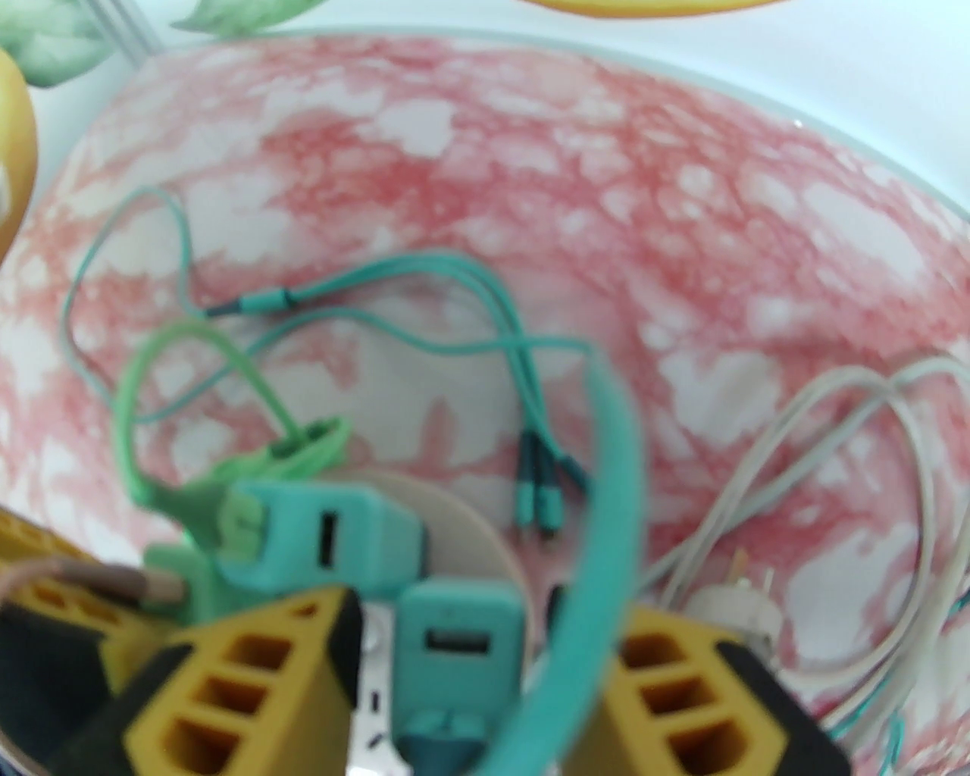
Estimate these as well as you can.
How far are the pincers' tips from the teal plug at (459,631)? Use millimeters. About 6 millimeters
